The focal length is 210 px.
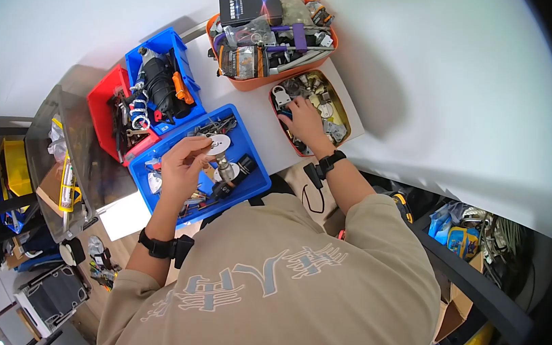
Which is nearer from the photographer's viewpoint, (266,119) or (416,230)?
(416,230)

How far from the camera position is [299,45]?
49.4cm

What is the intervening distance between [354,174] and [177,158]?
371 mm

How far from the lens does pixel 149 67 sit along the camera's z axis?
50.1 centimetres

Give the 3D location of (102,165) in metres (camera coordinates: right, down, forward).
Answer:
(-0.596, -0.024, 0.539)

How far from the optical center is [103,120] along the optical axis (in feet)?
1.878

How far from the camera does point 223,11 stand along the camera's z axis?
0.446 metres

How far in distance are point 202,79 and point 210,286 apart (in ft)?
2.186

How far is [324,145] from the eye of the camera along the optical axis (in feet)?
1.646

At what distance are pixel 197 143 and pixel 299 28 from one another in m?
0.441

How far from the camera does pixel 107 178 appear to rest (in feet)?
1.772

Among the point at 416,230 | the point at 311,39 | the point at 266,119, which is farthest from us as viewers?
the point at 266,119

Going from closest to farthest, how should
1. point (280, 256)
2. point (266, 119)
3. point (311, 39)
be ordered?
point (280, 256), point (311, 39), point (266, 119)

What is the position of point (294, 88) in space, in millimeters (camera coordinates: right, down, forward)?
(62, -267, 626)

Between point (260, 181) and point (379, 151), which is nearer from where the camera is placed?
point (260, 181)

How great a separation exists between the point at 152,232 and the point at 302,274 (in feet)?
0.909

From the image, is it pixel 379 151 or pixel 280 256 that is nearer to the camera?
pixel 280 256

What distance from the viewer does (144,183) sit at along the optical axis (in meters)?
0.645

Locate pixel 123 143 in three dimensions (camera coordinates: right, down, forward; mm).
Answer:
(-559, -109, 615)

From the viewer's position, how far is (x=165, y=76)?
20.09 inches

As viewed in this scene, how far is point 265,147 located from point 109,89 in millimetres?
655

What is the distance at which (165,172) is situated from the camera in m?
0.321

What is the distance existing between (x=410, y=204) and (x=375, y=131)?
0.700 meters
